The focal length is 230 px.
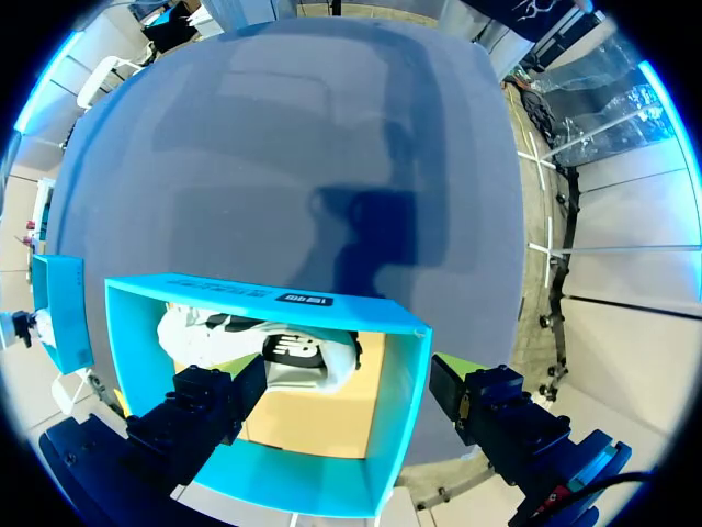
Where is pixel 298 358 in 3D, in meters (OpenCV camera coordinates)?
(-0.061, 0.109, 0.262)

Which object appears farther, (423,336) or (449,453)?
(449,453)

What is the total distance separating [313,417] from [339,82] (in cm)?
55.6

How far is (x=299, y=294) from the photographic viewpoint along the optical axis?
266 mm

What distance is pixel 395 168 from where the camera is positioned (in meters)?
0.311

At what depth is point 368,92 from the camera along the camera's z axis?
308 mm

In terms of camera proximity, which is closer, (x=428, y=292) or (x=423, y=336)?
(x=423, y=336)

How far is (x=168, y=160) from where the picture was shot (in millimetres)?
301

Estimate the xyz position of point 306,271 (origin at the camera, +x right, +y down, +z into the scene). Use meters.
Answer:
(-0.058, 0.004, 0.309)

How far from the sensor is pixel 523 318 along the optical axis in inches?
44.08

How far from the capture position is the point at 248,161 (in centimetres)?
30.5

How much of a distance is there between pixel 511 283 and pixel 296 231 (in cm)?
35.1

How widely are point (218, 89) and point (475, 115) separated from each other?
49.8 centimetres

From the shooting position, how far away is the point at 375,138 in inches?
12.19

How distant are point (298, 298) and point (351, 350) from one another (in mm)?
79

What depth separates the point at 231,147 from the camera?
0.998ft

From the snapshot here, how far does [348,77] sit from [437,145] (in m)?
0.200

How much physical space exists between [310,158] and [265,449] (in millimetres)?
485

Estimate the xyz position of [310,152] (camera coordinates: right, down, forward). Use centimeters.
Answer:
(-5.6, -17.1, 30.8)

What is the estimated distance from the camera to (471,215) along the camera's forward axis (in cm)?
31.4
